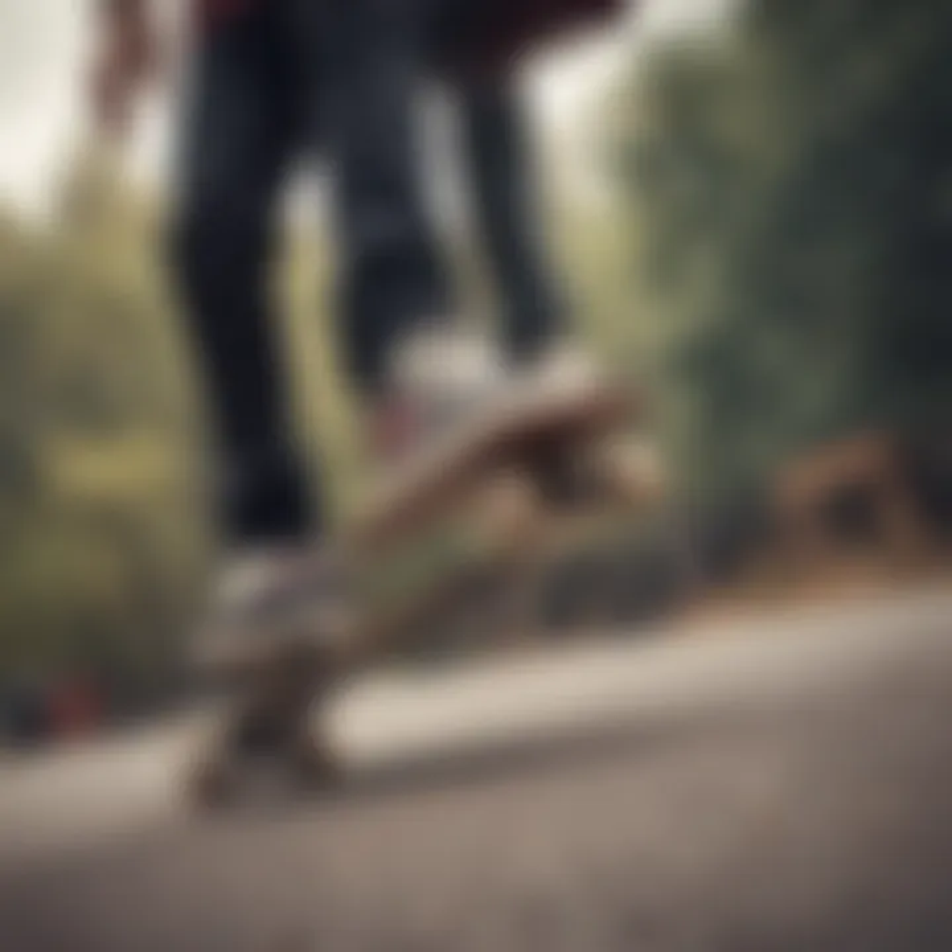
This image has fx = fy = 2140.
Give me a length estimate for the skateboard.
approx. 0.74 metres

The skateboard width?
approx. 0.23 metres

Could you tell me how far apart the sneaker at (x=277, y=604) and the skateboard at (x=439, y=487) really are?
approx. 0.27 metres

